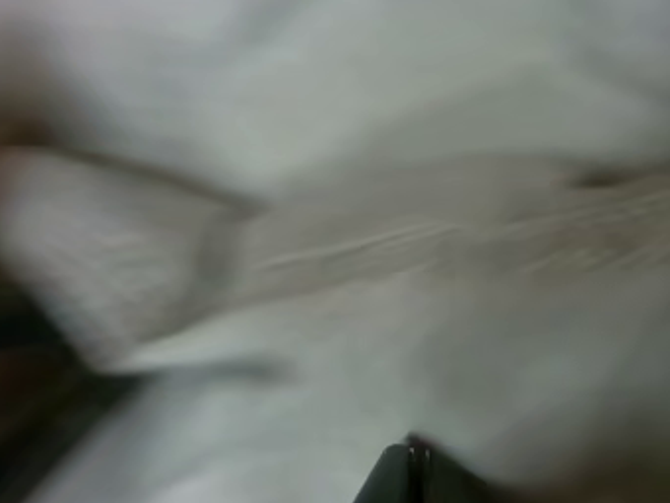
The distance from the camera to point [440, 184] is 12.0 cm.
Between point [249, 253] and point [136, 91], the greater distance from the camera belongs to point [136, 91].
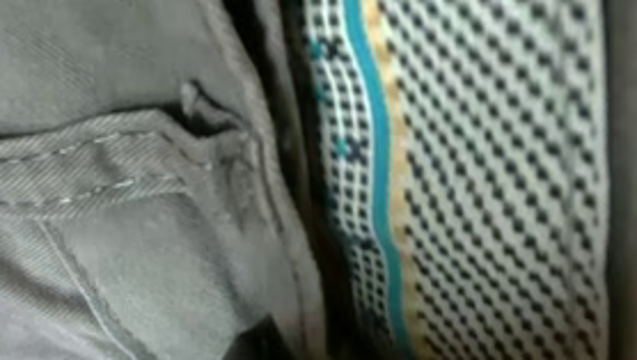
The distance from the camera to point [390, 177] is 7.9 cm.
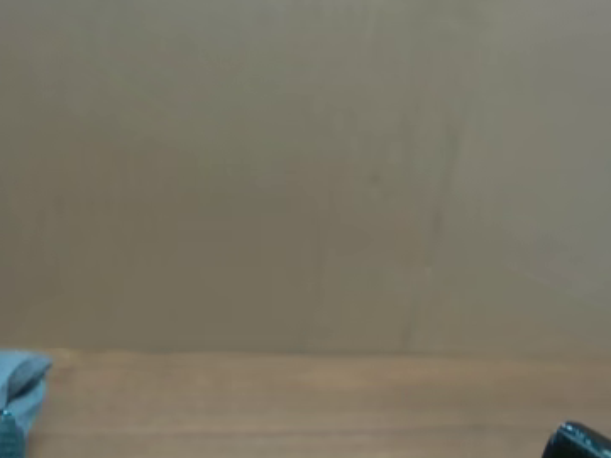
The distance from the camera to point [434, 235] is 70.7 cm.
